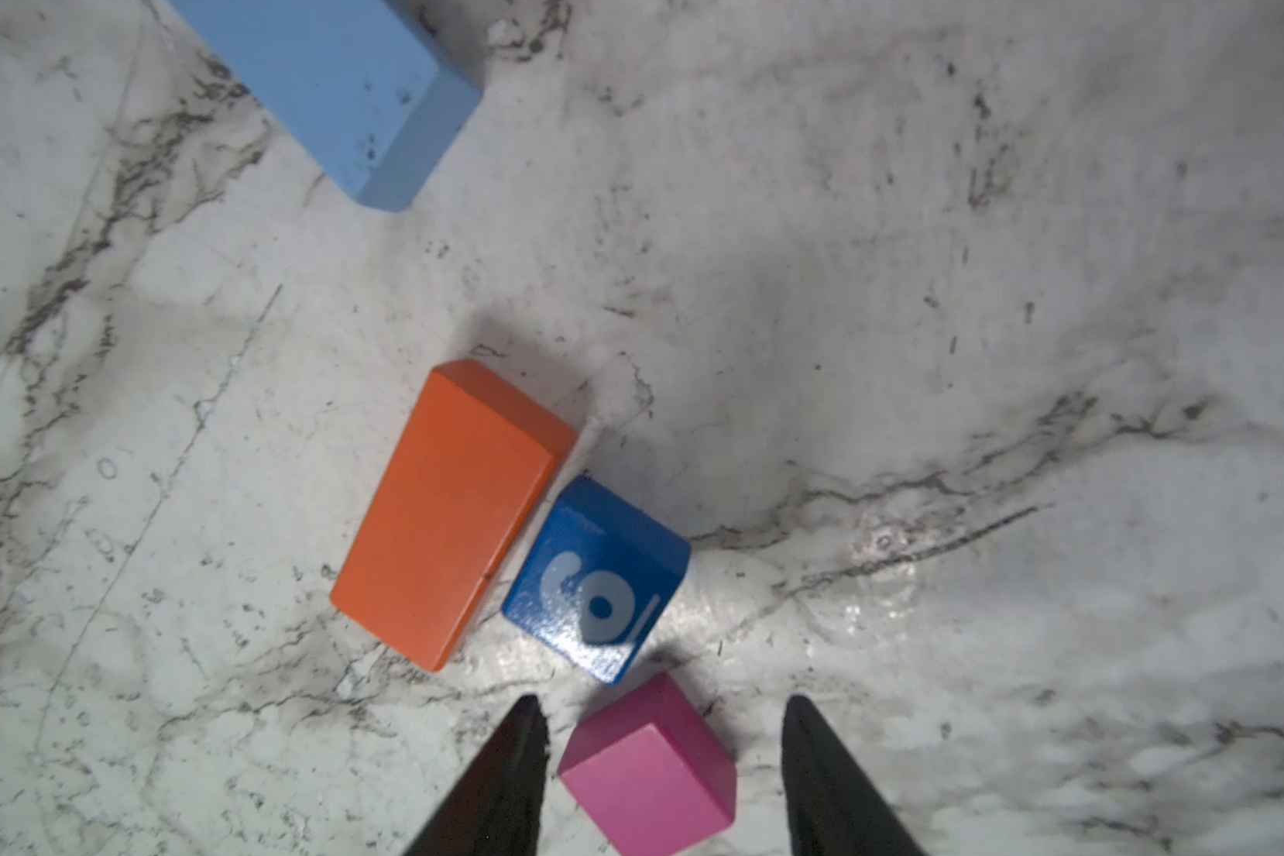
Q: What's the depth to the magenta cube near <647, 777>? A rough figure will do. Use a full sentence.
A: From the lens, the magenta cube near <647, 777> is about 5 inches away.
Q: Estimate the true distance between the orange brick near <446, 516> and the magenta cube near <647, 777>. A rough figure will do. Use a full sentence.
A: Measured point to point, the orange brick near <446, 516> and the magenta cube near <647, 777> are 3 inches apart.
Q: What distance is the orange brick near <446, 516> from the camera at? A rough figure will do. Use a full sentence.
A: The camera sees the orange brick near <446, 516> at a depth of 4 inches.
Q: Is the breadth of the magenta cube near <647, 777> smaller than 0.7 inches?
A: no
